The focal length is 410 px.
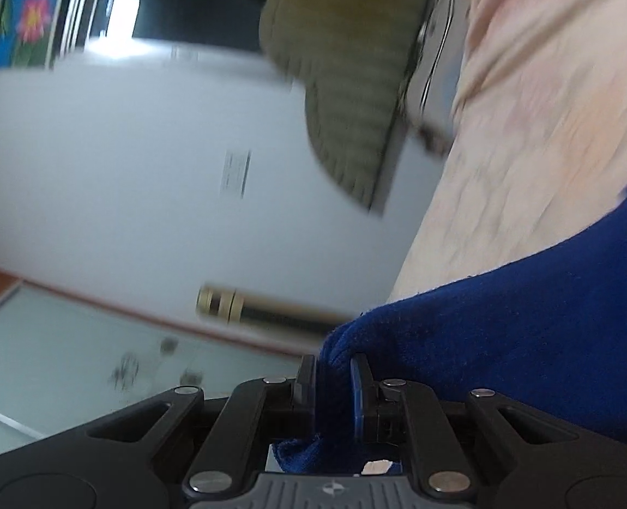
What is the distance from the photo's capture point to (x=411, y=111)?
1.16 m

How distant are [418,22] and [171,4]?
966 millimetres

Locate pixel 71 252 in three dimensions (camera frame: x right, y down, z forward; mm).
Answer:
(-1185, -23, 1735)

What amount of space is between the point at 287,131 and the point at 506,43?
3.700 feet

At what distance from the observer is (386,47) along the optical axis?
128.1 centimetres

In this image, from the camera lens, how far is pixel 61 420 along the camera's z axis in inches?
46.57

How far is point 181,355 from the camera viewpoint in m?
1.68

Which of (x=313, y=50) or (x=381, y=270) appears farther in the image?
(x=381, y=270)

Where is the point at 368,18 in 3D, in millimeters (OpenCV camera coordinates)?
(180, -828, 1241)

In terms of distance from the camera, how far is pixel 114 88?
57.45 inches

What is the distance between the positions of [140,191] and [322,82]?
0.87 metres

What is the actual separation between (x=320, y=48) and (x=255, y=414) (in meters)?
1.43

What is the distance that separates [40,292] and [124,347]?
2.208 ft

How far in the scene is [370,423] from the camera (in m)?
0.09

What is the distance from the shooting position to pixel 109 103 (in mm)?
1482

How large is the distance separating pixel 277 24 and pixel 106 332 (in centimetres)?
148.3

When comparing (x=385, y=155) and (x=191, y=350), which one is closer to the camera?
(x=385, y=155)

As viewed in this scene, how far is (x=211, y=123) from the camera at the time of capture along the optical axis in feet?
4.88

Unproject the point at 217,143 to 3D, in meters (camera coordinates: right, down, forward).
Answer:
(-0.373, -0.433, 1.510)

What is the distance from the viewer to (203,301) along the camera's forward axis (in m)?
1.48

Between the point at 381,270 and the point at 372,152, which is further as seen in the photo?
the point at 381,270
